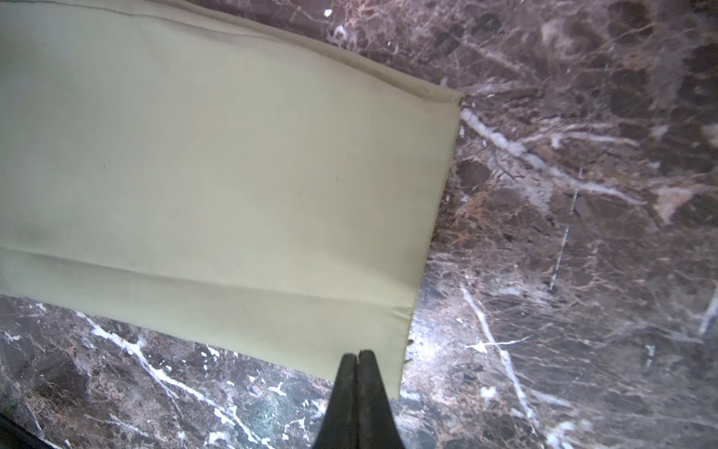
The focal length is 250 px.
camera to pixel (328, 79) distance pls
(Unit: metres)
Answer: 0.140 metres
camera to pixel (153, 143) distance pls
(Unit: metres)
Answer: 0.161 metres
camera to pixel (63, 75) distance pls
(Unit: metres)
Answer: 0.169 metres
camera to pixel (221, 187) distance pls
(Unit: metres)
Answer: 0.155 metres
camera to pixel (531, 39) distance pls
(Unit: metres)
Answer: 0.118 metres
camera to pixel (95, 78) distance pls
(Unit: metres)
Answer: 0.164 metres
